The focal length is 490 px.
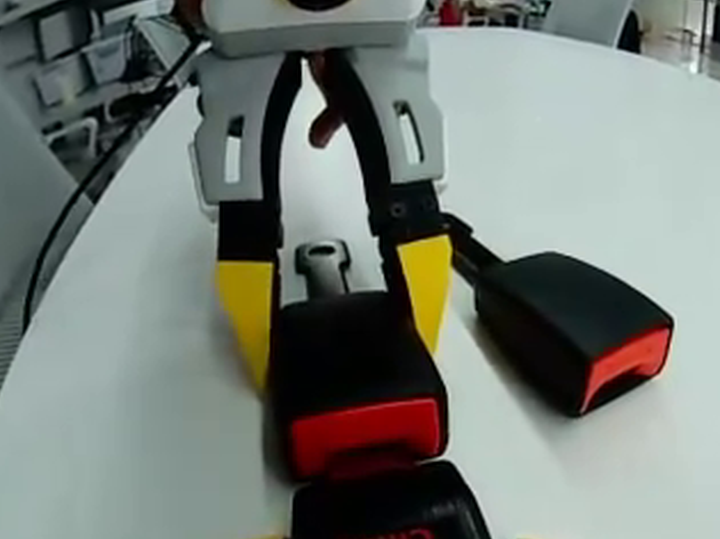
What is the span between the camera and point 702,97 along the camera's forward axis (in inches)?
26.78

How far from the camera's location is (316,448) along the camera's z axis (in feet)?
0.431

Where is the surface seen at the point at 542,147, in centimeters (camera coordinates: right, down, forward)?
(16.4, -11.6, 41.3)

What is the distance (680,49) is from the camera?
4468mm

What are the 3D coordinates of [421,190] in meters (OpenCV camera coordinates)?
(0.023, -0.030, 0.183)

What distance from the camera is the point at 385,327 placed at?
0.553 feet

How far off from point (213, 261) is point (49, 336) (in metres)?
0.109

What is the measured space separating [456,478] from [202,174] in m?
0.136

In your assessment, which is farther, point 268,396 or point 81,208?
point 81,208

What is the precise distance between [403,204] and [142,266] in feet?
0.620

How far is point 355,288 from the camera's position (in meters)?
0.240

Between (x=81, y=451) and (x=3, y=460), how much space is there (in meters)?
0.046

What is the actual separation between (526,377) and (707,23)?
654.3cm

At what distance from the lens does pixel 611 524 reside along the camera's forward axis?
0.118 m

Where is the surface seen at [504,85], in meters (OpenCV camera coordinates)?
(0.207, -0.278, 0.661)

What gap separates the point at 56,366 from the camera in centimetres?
21.1

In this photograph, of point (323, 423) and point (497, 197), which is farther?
point (497, 197)

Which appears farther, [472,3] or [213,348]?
[472,3]

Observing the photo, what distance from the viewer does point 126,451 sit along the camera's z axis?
0.535 feet

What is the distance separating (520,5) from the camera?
4234 millimetres

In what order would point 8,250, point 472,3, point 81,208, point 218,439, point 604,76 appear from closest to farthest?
1. point 218,439
2. point 8,250
3. point 81,208
4. point 604,76
5. point 472,3

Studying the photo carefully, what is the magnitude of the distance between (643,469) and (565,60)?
98.6cm

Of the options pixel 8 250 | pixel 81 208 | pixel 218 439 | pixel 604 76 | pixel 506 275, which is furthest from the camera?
pixel 604 76
